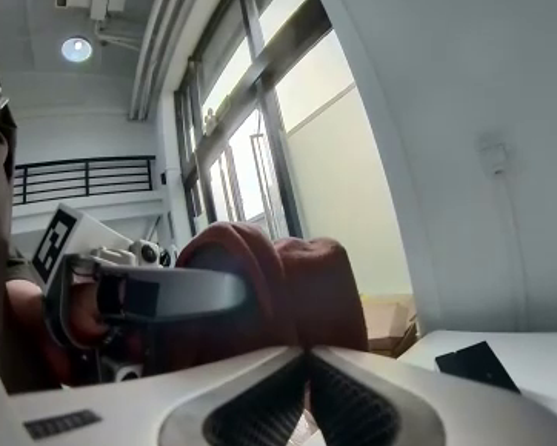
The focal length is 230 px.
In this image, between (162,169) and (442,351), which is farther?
(162,169)

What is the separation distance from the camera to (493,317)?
524mm

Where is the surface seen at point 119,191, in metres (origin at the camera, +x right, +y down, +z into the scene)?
(-2.820, -0.568, 3.738)

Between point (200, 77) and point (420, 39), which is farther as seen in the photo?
point (200, 77)

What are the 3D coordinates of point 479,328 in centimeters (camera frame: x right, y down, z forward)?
(65.4, 34.6, 55.9)

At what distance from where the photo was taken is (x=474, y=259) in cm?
57.5

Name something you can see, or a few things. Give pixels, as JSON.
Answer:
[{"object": "cloth", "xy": [266, 285]}]

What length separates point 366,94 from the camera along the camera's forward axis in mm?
791

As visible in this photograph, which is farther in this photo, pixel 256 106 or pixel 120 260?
pixel 256 106

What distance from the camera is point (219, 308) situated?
11.3 cm

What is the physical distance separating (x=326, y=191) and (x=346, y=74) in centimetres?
70.9

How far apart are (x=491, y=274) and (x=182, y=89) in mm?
4338

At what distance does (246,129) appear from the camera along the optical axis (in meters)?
2.04

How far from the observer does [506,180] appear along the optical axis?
18.90 inches

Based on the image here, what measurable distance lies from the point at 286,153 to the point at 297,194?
0.32 m

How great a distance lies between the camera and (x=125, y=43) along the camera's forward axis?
2692 millimetres

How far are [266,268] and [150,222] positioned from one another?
4734 mm

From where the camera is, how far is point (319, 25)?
1.19 metres
